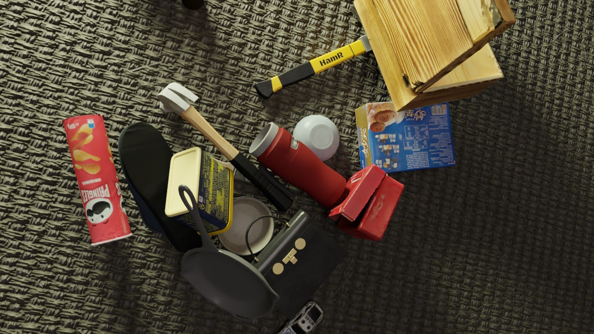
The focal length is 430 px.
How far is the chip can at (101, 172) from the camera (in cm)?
78.0
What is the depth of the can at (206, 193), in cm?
78.3
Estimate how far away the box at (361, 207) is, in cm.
86.5
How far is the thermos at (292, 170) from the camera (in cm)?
87.4
